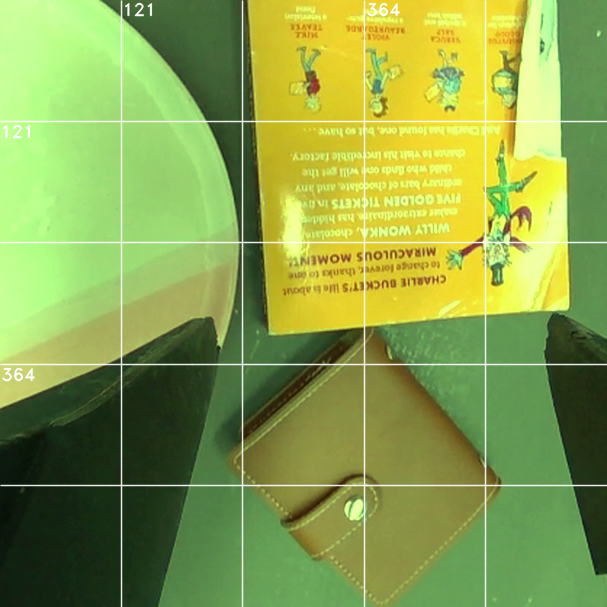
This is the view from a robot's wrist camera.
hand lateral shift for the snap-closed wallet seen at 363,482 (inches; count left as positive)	0.2
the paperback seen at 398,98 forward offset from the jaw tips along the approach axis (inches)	4.4
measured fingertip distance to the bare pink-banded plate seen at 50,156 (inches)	5.3
